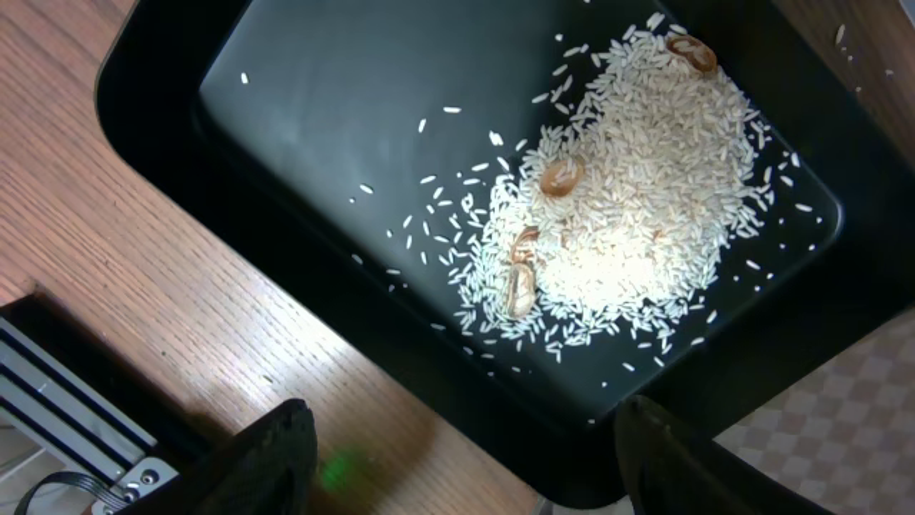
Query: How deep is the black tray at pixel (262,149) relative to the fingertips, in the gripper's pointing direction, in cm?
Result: 13.6
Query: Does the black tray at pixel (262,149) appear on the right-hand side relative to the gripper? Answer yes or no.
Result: no
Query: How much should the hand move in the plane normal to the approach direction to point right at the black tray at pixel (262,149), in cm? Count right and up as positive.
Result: [-8.8, 2.5]
